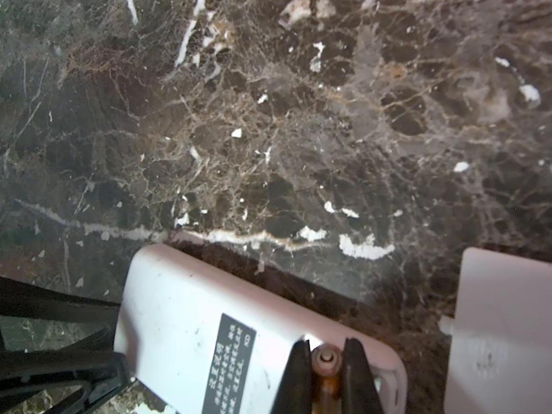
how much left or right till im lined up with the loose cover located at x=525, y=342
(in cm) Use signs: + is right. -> 5.7
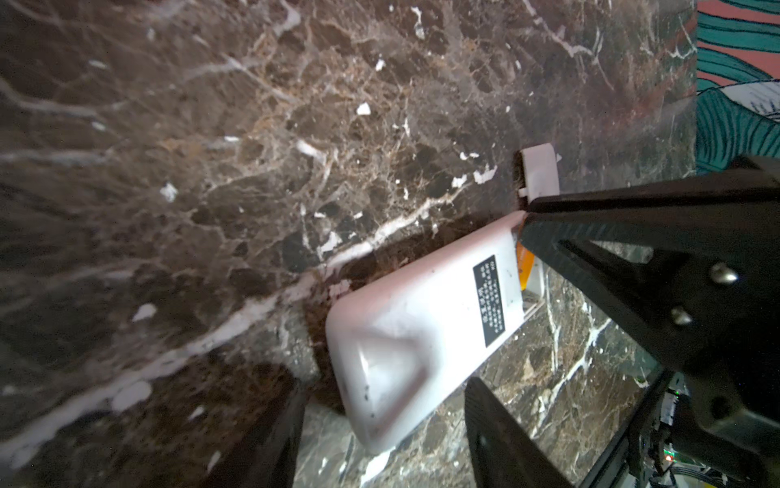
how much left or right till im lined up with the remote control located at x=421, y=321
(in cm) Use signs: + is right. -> 1.7
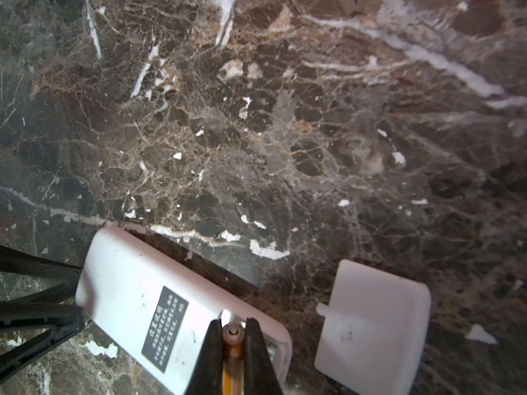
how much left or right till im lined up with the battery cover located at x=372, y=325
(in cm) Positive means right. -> 6.0
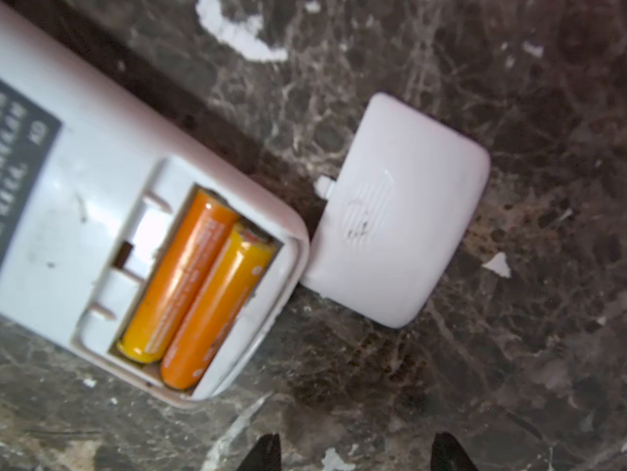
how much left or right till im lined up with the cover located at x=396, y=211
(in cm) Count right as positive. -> 1.2
